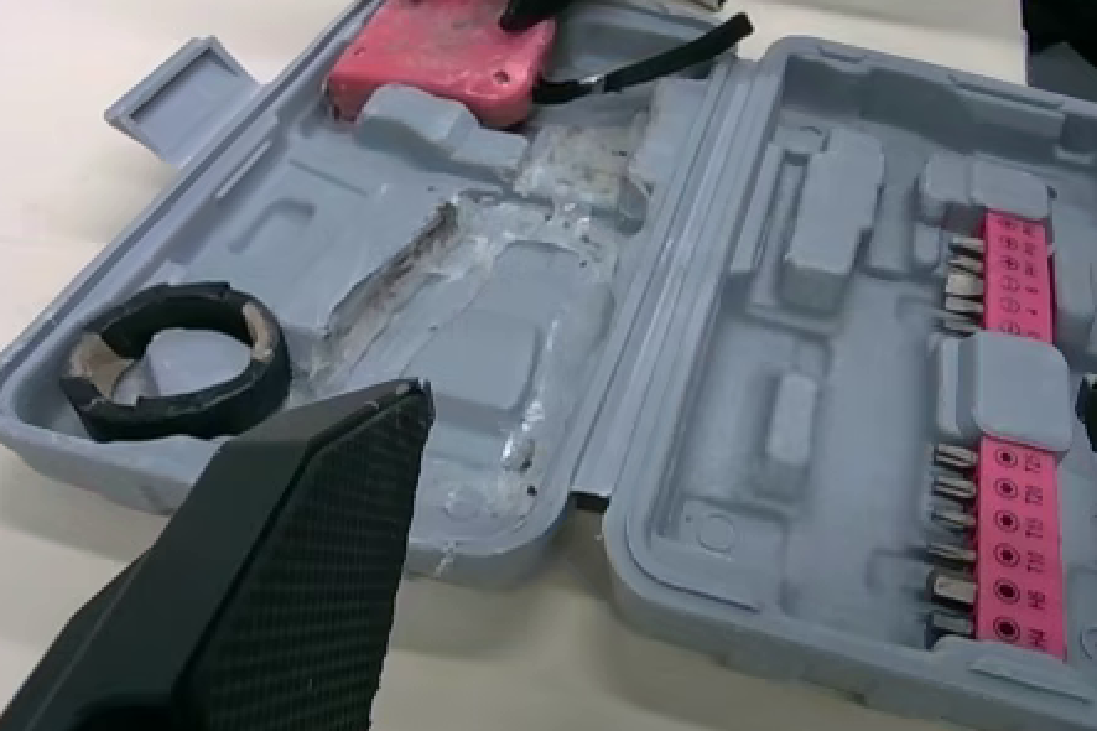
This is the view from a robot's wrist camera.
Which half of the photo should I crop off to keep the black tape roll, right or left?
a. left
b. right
b. right

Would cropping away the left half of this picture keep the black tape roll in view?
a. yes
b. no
b. no

